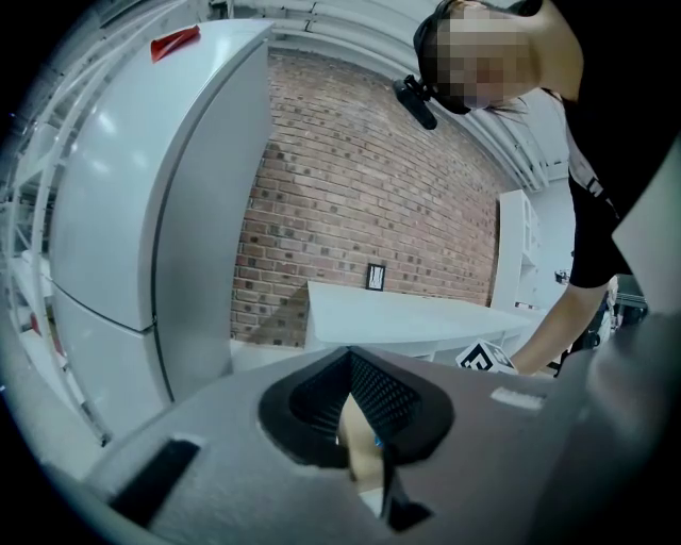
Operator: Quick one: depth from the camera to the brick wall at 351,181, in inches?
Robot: 33.9
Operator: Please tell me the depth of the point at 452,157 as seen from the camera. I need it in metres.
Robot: 1.095
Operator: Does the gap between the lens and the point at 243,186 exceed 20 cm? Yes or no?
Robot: Yes
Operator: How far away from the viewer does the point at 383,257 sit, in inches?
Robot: 37.6
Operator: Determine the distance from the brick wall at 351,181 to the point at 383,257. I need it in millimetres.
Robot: 486
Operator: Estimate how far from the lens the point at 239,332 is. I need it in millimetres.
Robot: 747
